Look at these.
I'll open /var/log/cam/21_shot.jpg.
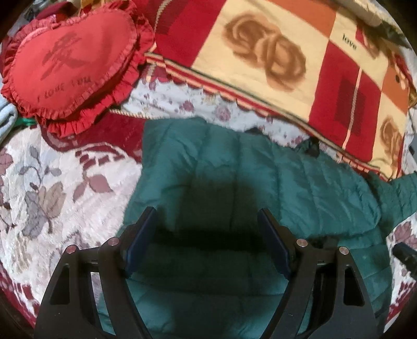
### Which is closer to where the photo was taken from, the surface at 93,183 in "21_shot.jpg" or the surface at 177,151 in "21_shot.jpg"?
the surface at 177,151 in "21_shot.jpg"

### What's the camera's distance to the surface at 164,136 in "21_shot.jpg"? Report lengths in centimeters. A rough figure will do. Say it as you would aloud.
nineteen centimetres

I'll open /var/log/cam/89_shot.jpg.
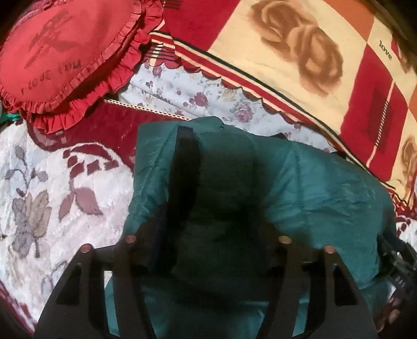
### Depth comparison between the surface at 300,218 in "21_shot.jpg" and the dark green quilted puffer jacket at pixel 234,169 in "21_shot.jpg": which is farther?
the dark green quilted puffer jacket at pixel 234,169 in "21_shot.jpg"

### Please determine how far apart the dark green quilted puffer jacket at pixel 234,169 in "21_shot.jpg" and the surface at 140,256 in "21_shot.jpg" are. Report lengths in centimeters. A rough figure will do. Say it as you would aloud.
thirteen centimetres

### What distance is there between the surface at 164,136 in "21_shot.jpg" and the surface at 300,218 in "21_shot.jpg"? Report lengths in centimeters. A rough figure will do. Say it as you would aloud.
eighteen centimetres

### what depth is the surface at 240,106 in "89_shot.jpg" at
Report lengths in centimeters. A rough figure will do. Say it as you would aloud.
twenty-four centimetres

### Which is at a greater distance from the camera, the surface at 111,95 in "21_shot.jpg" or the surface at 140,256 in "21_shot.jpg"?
the surface at 111,95 in "21_shot.jpg"

